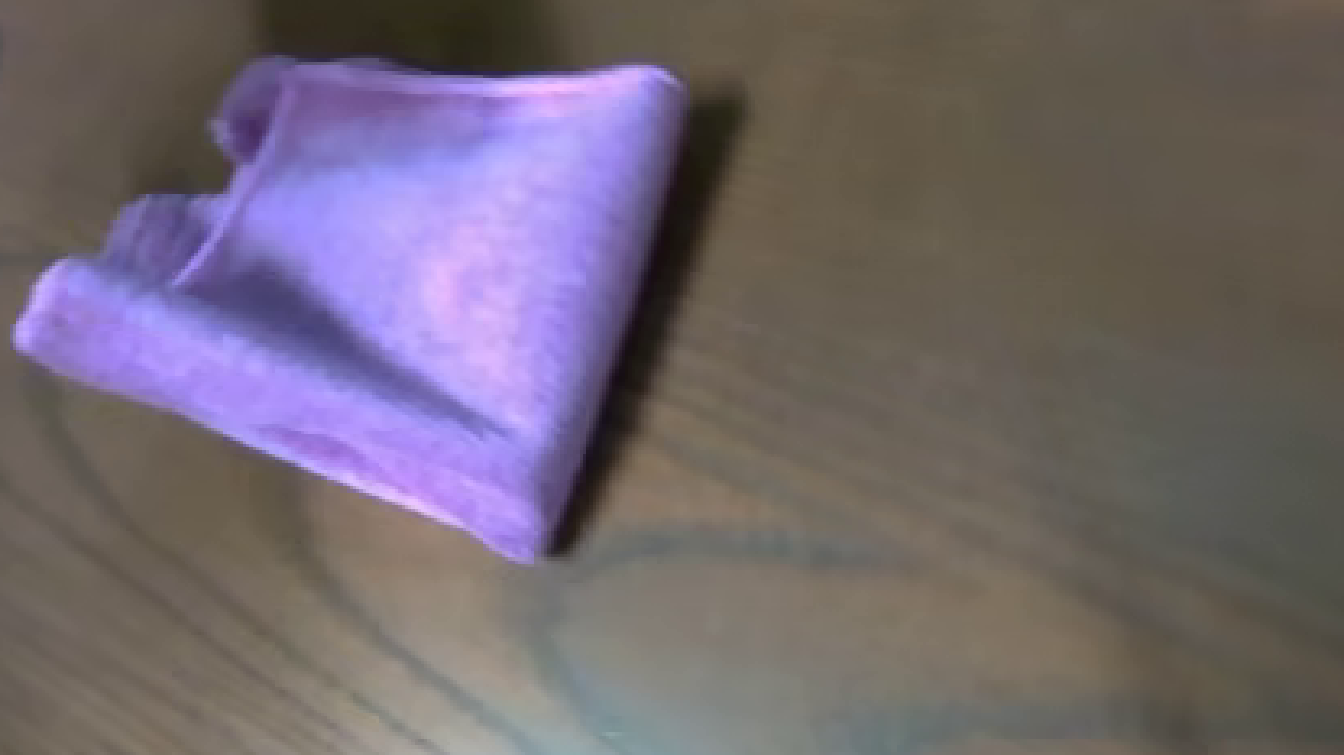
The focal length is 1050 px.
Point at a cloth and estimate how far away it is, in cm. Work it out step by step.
Pixel: (364, 312)
Edges: (276, 454), (430, 76)
Size in the image = sqrt((430 - 276)**2 + (454 - 76)**2) = 408 px
Physical size ~ 11.8 cm
Distance = focal length * physical size / size in the image = 1050 * 11.8 / 408 = 30.4 cm
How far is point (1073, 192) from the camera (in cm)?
27.7
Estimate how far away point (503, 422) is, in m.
0.26
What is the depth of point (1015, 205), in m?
0.28
